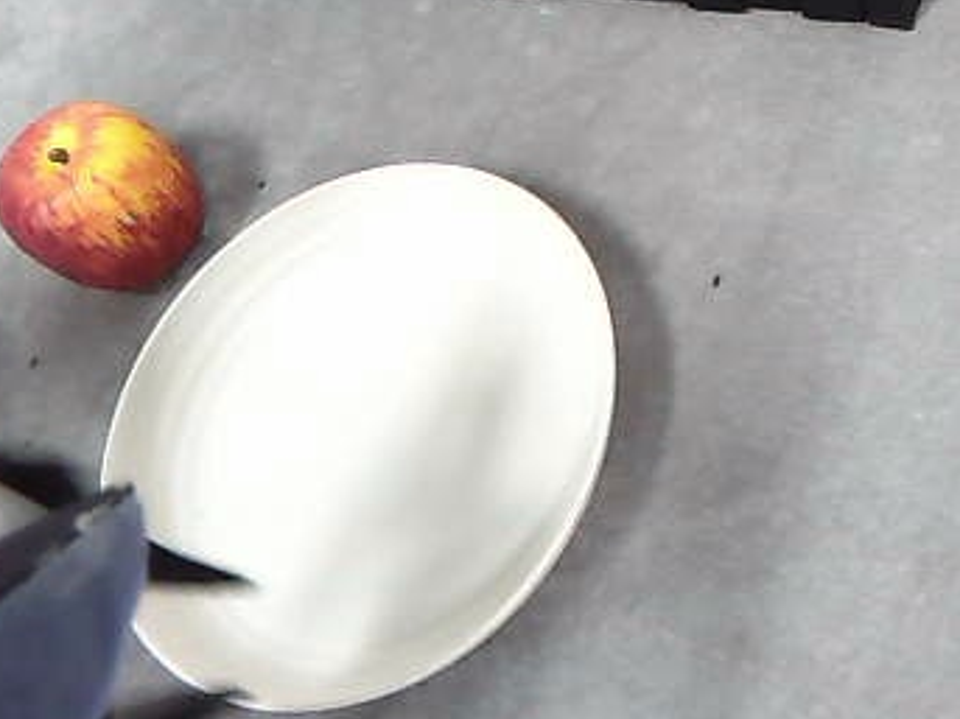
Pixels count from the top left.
Query: If the apple at pixel <96, 194> were pushed a little toward the right edge of the frame, would it get farther from the centre?
1: no
2: yes
Result: 1: no
Query: If this image were split down the middle into two tiles, which tile would lack the apple at pixel <96, 194>, left or right?
1: left
2: right
Result: 2: right
